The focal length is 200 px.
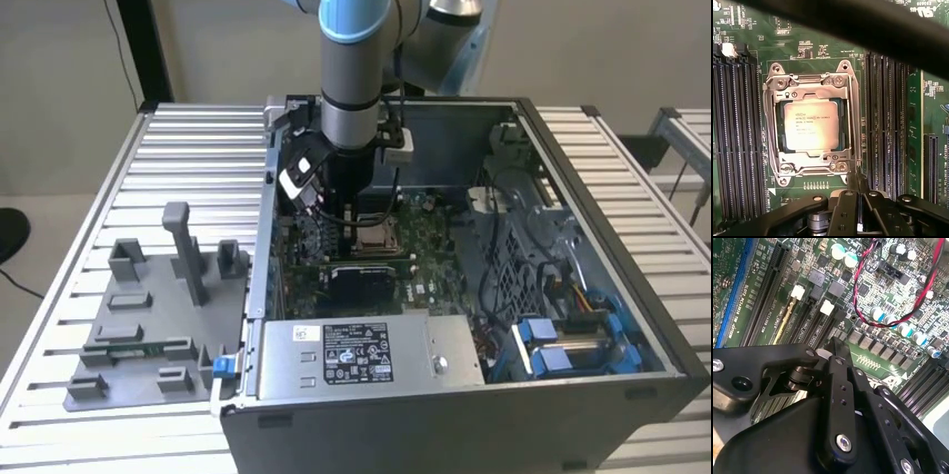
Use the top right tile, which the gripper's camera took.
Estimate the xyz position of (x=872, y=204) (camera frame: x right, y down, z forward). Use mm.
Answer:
(22, 45, 99)

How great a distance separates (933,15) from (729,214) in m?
0.235

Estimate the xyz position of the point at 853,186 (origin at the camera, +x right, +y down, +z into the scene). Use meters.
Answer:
(0.015, 0.046, 0.130)

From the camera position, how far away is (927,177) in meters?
0.154

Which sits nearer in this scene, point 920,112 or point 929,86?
point 920,112

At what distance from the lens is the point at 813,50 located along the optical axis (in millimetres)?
157

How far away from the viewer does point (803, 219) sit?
94 millimetres

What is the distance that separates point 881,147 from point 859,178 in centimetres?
3.2

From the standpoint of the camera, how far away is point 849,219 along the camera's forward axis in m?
0.081

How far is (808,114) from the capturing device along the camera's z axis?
153mm

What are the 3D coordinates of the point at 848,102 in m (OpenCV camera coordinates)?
(0.013, -0.012, 0.153)

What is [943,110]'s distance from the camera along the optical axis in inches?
6.03

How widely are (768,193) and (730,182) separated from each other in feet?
0.110

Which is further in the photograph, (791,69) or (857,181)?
(791,69)

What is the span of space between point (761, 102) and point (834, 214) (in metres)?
0.109

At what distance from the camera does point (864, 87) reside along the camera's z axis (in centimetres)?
15.5

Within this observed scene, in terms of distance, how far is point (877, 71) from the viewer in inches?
6.00

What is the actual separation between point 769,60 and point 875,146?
0.111 meters

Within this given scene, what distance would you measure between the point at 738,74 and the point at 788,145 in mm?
70

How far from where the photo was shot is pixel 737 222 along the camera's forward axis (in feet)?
0.543
